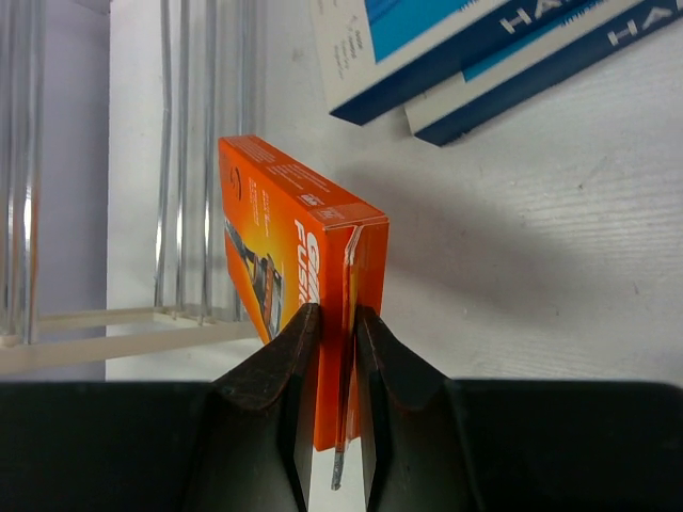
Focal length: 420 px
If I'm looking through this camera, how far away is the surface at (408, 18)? 8.5in.
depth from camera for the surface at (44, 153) 26.7in.
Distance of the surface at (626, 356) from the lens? 8.1in.
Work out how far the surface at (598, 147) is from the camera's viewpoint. 8.5in.
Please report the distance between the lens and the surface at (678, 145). 7.6in.
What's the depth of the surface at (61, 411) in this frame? 1.3in.
